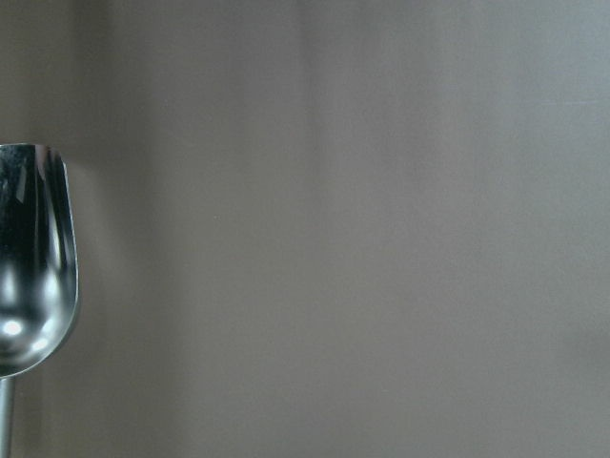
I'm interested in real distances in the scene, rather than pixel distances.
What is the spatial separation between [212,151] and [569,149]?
25.4 centimetres

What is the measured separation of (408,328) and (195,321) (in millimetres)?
153

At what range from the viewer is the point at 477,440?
33.2 centimetres

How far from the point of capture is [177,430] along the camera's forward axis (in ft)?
1.043

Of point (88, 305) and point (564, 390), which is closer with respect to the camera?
point (88, 305)

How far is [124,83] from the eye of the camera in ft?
0.970

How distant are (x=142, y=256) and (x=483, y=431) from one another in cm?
28.2

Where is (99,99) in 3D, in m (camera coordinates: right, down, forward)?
(-0.139, -0.086, 0.296)

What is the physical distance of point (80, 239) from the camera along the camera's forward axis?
30.5 cm

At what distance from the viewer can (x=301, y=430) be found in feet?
1.060

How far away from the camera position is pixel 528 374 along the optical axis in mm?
329

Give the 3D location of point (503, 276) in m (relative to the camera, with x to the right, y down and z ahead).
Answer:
(0.144, 0.036, 0.322)

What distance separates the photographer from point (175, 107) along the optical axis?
299 millimetres

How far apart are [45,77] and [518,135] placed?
0.327 metres

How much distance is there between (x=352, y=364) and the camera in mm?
321

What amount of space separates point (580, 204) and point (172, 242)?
0.968ft

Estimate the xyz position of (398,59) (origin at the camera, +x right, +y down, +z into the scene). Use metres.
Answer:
(0.064, -0.116, 0.304)

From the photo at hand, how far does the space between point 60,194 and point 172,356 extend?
13.3cm

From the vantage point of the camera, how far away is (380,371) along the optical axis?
0.323 meters
